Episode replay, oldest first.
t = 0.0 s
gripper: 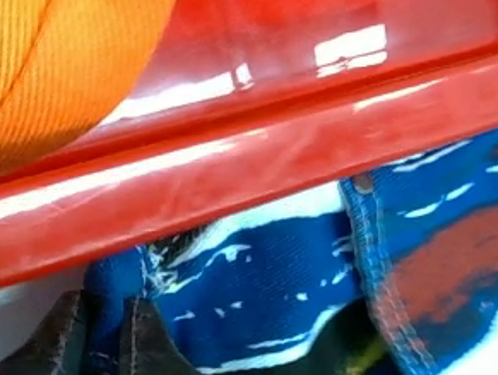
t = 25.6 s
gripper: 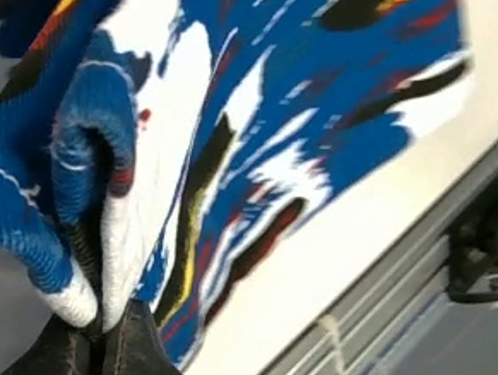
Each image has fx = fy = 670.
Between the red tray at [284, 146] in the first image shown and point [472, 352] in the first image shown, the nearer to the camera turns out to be the red tray at [284, 146] in the first image shown.
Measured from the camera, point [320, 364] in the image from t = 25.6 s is 42.7 cm away.
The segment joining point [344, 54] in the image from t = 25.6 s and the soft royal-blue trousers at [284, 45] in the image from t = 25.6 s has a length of 4.1 cm.
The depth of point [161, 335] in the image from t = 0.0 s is 11.4 cm.
